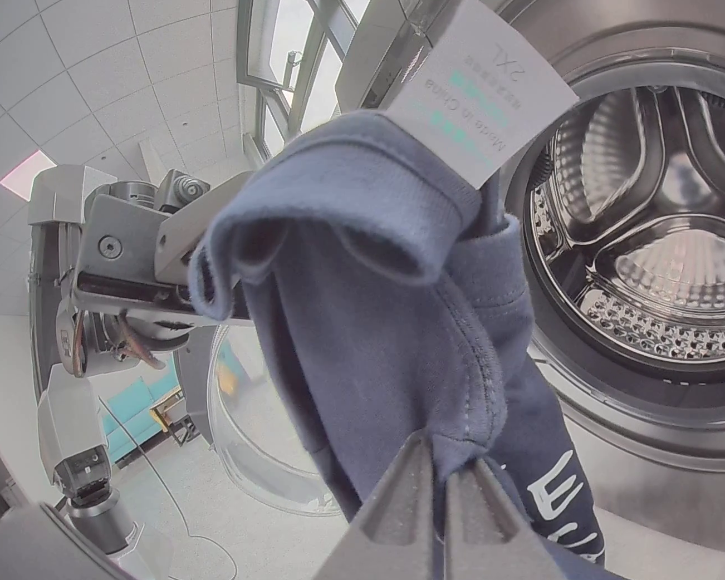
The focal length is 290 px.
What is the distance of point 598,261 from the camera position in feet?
1.400

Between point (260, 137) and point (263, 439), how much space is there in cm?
436.4

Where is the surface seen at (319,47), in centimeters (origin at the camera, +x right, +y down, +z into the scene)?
(-38.0, -164.1, 164.3)

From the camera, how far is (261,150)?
3.896m

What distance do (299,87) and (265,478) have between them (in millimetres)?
2664

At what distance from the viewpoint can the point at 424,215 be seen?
59mm

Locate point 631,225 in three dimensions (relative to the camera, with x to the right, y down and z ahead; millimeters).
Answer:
(437, -107, 339)

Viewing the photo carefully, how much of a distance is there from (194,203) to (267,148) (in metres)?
4.443

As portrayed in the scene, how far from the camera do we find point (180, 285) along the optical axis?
0.127 meters

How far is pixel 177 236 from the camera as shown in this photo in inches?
4.35

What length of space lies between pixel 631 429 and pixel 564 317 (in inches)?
6.29

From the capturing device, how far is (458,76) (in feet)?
0.168

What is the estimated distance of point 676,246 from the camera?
27.9 centimetres

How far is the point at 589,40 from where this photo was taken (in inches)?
4.15

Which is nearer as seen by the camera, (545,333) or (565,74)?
(565,74)

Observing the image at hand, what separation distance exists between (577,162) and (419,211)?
511mm

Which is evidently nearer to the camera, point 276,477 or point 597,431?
point 597,431

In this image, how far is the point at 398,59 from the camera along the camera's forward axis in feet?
0.788

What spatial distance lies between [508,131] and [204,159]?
4.686 meters

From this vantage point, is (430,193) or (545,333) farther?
(545,333)

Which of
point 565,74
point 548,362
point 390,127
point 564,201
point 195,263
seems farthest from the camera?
point 564,201

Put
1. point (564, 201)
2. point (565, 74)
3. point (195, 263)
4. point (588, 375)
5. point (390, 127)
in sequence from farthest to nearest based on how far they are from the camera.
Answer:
point (564, 201) > point (588, 375) > point (565, 74) > point (195, 263) > point (390, 127)

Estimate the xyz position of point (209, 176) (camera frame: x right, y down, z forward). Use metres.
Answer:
(-2.248, -1.576, 3.879)
